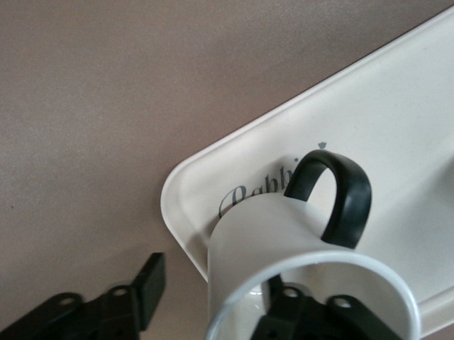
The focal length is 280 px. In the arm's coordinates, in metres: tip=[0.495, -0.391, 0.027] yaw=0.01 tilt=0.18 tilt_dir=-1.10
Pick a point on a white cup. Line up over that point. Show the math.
White cup: pixel (269, 234)
Spot straight below the gripper: (211, 266)
Error right in the image ≈ 0.027 m
Error up in the image ≈ 0.042 m
Image right, in the arm's axes = (cos(yaw), sin(yaw)) = (cos(0.01), sin(0.01)) = (1.000, 0.010)
Image up, in the arm's axes = (-sin(yaw), cos(yaw)) = (-0.010, 1.000)
Move = error right × image right + error up × image up = 0.027 × (1.000, 0.010) + 0.042 × (-0.010, 1.000) = (0.027, 0.042) m
Goal = tip + move = (0.495, -0.391) + (0.027, 0.042) = (0.522, -0.349) m
Distance to move = √(0.027² + 0.042²) = 0.050 m
Lined up already (within 0.02 m)? 0.050 ≥ 0.02, so no
